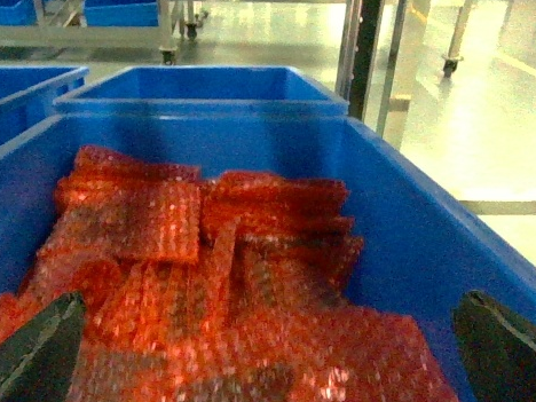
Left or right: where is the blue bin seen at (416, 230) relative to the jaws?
Hmm, right.
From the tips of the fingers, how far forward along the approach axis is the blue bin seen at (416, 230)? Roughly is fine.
The blue bin seen at (416, 230) is 195 millimeters ahead.
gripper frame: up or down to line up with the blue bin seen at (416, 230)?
To aim directly at the blue bin seen at (416, 230), the end effector must shift, in its own frame, down.
